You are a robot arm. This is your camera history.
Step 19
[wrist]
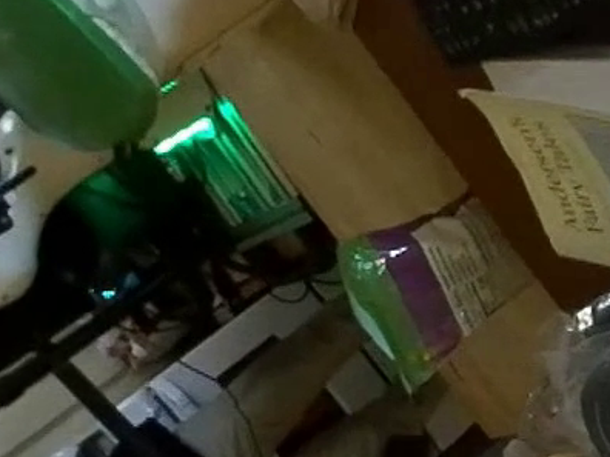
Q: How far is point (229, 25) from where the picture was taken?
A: The depth of point (229, 25) is 0.95 meters.
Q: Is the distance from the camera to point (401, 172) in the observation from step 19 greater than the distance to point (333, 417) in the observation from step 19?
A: no
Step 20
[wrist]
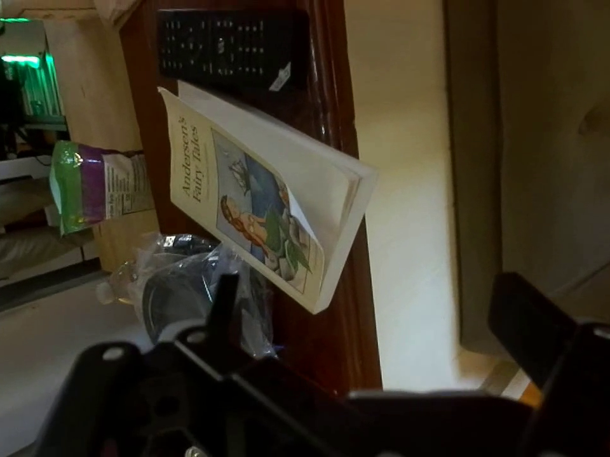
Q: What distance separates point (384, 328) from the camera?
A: Point (384, 328) appears at a camera distance of 0.59 meters.
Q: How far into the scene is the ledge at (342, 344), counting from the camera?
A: The distance between the lens and the ledge at (342, 344) is 0.39 meters.
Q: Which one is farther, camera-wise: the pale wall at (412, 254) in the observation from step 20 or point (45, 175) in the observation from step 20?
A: Depth comparison of the pale wall at (412, 254) in the observation from step 20 and point (45, 175) in the observation from step 20: the farther is point (45, 175) in the observation from step 20.
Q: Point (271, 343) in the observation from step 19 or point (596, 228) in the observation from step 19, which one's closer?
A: Comparing point (596, 228) in the observation from step 19 with point (271, 343) in the observation from step 19, the nearer to the camera is point (596, 228) in the observation from step 19.
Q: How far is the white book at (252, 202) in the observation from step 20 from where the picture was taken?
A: The range from the camera to the white book at (252, 202) in the observation from step 20 is 0.37 meters.
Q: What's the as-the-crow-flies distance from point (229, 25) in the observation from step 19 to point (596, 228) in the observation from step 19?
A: Point (596, 228) in the observation from step 19 lies at a distance from point (229, 25) in the observation from step 19 of about 0.45 meters.
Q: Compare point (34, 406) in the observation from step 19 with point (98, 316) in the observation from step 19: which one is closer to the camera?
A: Depth-wise, of point (34, 406) in the observation from step 19 and point (98, 316) in the observation from step 19, the nearer is point (98, 316) in the observation from step 19.
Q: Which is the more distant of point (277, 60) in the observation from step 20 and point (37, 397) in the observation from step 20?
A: Of point (277, 60) in the observation from step 20 and point (37, 397) in the observation from step 20, the more remote from the camera is point (37, 397) in the observation from step 20.
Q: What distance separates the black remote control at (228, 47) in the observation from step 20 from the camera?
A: The black remote control at (228, 47) in the observation from step 20 appears at a camera distance of 0.35 meters.
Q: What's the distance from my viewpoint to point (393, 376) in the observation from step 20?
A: The range from the camera to point (393, 376) in the observation from step 20 is 0.61 meters.
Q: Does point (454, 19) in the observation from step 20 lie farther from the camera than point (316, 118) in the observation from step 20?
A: yes
